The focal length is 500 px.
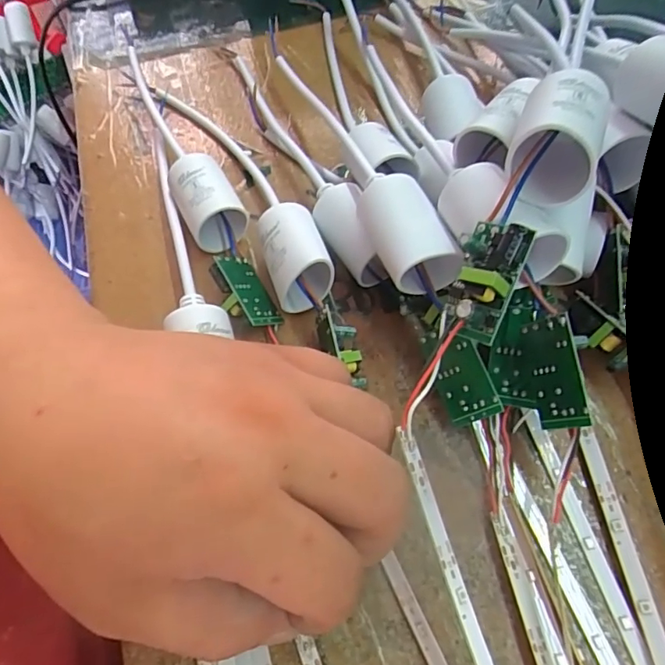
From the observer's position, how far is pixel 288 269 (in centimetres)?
21.3

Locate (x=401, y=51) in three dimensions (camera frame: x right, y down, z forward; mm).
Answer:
(45, -182, 325)

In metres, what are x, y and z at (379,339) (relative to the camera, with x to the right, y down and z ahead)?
(0.021, 0.003, 0.226)

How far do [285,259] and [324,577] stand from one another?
0.418 feet

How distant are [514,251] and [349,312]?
9.5 centimetres

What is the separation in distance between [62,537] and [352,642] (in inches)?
4.09

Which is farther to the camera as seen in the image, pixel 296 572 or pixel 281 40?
pixel 281 40

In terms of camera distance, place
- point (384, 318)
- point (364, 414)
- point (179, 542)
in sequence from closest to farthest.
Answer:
point (179, 542) → point (364, 414) → point (384, 318)

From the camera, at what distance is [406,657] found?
0.169 m

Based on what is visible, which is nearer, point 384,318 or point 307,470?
point 307,470

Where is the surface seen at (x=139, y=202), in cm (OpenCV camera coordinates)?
(-10.3, -6.9, 26.8)

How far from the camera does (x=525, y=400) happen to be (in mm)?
193

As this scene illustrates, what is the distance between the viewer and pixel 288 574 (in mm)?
126

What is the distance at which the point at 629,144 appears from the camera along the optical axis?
19.6cm

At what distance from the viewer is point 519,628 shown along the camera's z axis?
0.170 meters

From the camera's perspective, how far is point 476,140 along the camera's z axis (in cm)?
19.6

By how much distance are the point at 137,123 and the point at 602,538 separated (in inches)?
12.45

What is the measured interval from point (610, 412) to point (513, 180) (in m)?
0.105

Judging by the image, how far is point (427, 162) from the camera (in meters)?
0.231

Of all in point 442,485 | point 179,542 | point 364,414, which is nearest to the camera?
point 179,542

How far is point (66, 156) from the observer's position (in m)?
0.667

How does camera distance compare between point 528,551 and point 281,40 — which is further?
point 281,40

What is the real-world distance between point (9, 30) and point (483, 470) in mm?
701
